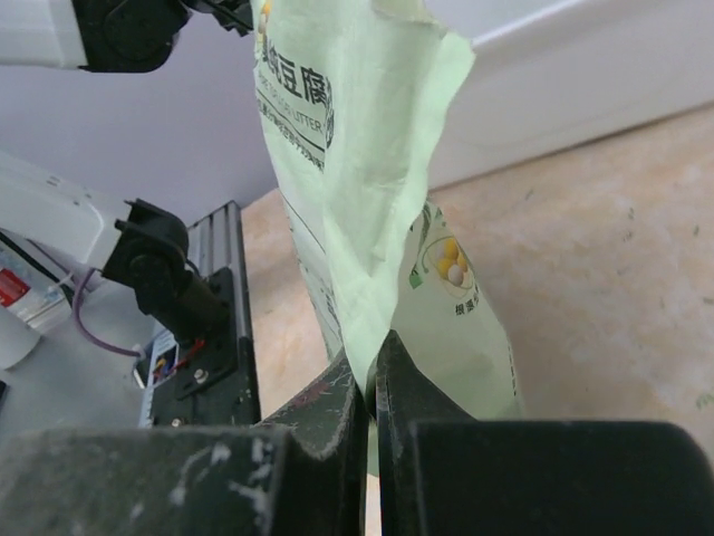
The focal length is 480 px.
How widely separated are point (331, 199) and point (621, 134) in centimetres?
44.3

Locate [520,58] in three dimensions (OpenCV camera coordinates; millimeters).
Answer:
(139, -177, 399)

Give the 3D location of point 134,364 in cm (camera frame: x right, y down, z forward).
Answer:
(-26.7, 11.6, 59.8)

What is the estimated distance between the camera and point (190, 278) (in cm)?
52.7

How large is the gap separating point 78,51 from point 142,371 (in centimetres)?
34.6

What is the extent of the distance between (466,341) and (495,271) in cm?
24.2

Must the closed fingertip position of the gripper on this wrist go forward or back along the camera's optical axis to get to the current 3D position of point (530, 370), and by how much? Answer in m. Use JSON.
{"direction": "forward", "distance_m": 0.176}

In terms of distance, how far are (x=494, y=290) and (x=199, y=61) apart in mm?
563

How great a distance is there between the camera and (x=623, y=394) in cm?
28.1

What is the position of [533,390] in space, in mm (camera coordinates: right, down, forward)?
(118, 82, 313)

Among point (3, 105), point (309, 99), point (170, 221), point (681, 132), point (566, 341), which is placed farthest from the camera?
point (3, 105)

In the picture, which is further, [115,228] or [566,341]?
[115,228]

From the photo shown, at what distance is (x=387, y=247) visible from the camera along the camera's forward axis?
0.102 metres

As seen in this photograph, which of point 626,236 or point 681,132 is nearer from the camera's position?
point 626,236

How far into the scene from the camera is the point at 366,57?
9.5cm

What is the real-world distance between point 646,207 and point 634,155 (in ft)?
0.242

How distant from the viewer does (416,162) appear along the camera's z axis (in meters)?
0.097

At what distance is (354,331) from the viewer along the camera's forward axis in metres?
0.106

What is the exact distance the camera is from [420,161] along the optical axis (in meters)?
0.096

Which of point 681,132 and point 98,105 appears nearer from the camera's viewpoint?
point 681,132

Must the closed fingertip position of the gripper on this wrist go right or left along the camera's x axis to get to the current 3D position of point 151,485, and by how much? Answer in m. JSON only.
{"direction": "left", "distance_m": 0.020}

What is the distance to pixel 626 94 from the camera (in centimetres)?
41.1

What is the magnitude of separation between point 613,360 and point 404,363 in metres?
0.245

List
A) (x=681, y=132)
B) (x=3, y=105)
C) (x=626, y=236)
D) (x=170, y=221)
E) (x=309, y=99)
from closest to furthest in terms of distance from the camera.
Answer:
(x=309, y=99) → (x=626, y=236) → (x=681, y=132) → (x=170, y=221) → (x=3, y=105)

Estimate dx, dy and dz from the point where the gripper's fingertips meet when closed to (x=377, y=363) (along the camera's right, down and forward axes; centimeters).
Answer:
(-0.2, 0.0, -3.8)

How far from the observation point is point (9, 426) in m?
0.633

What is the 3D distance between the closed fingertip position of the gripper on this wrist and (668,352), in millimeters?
233
